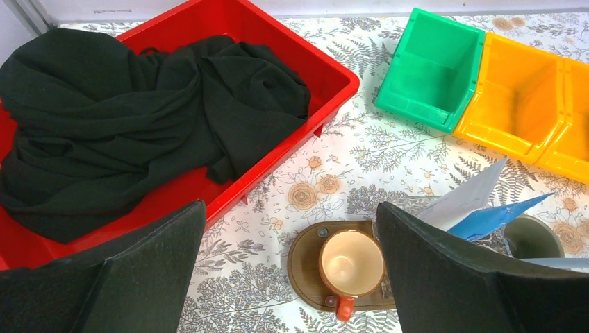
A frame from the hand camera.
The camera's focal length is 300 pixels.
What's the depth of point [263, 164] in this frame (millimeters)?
331 mm
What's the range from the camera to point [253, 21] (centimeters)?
46.4 cm
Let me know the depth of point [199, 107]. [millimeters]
394 mm
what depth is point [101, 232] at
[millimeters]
355 mm
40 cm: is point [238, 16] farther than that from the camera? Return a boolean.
true
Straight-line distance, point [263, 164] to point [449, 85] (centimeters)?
37.3 cm
